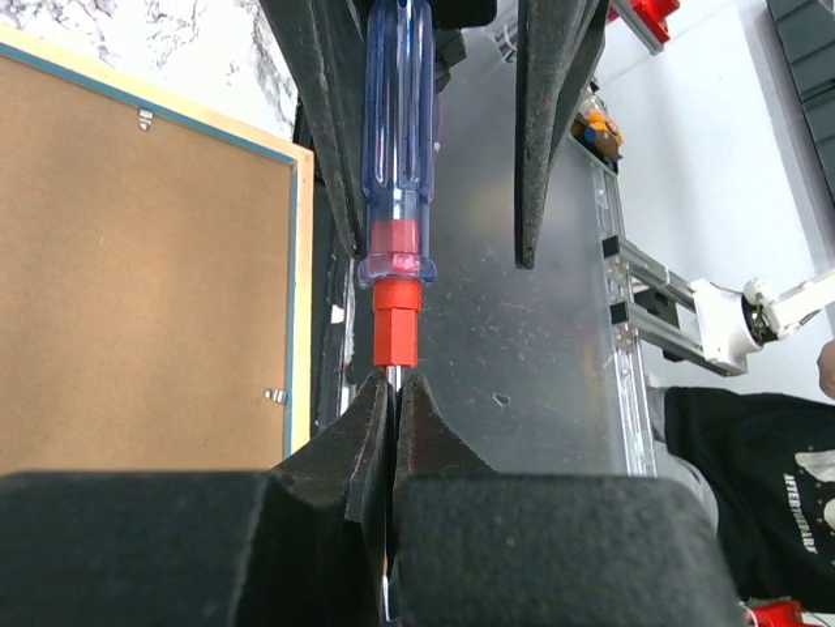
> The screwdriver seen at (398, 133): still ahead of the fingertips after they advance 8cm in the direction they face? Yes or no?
No
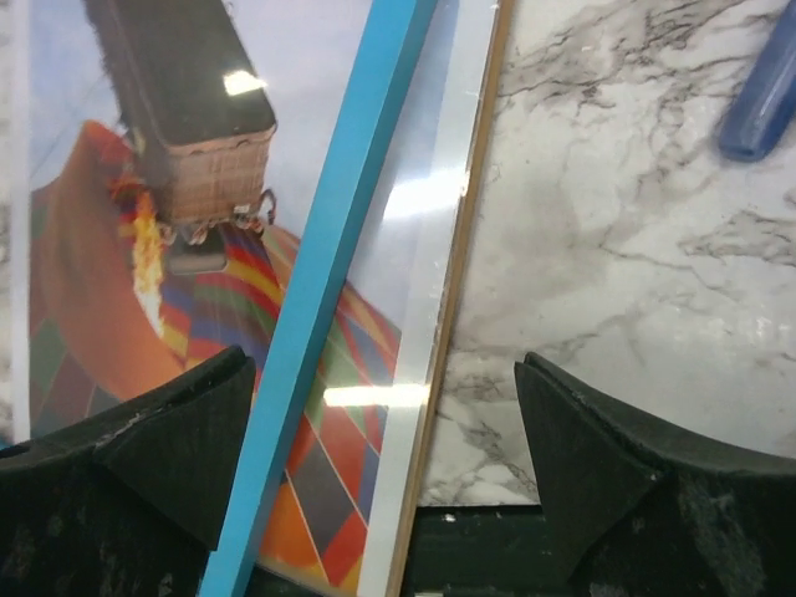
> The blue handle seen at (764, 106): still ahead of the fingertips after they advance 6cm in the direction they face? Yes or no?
Yes
